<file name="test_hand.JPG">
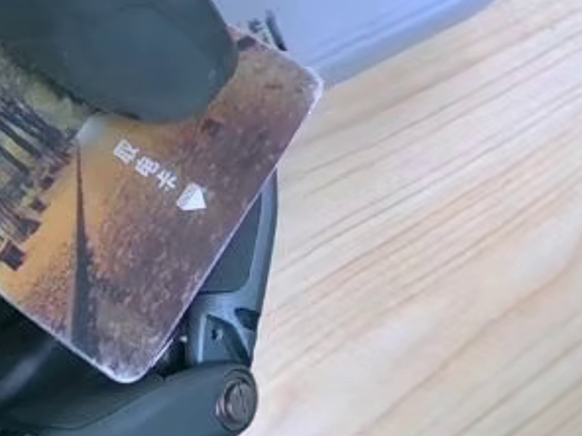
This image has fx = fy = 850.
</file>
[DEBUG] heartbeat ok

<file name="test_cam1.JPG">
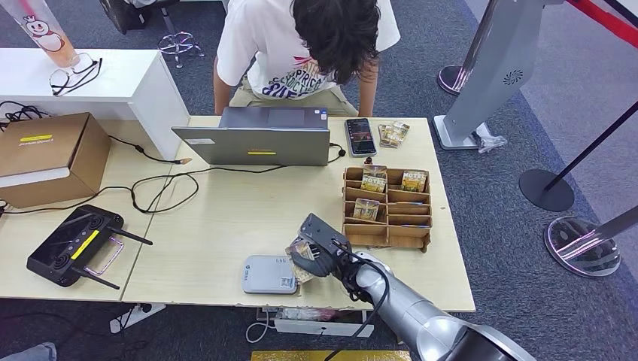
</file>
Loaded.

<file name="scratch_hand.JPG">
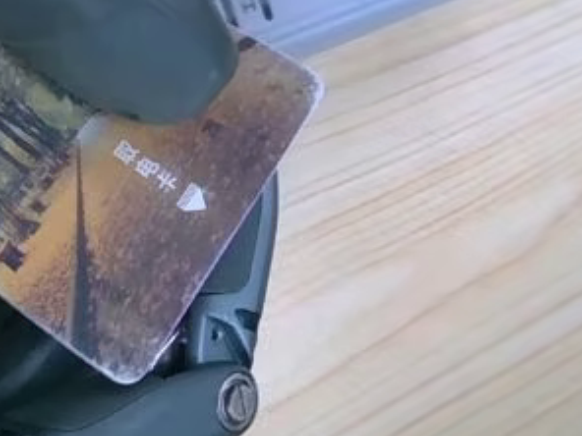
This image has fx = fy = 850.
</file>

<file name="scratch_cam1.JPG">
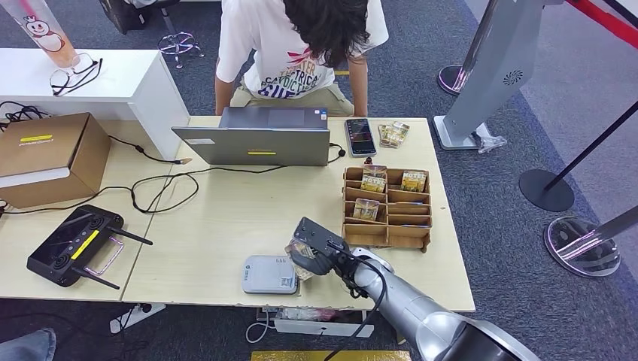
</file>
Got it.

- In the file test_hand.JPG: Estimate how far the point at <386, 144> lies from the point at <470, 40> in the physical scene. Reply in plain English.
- From the point at <470, 40> to the point at <386, 144> it is 4.2 centimetres.
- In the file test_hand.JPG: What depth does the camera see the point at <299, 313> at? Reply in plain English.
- The range from the camera to the point at <299, 313> is 21.4 centimetres.
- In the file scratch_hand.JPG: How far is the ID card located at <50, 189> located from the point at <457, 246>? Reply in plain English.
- The 3D distance between the ID card located at <50, 189> and the point at <457, 246> comes to 15.7 centimetres.
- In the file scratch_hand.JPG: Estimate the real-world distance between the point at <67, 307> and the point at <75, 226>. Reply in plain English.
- The point at <67, 307> and the point at <75, 226> are 1.1 centimetres apart.
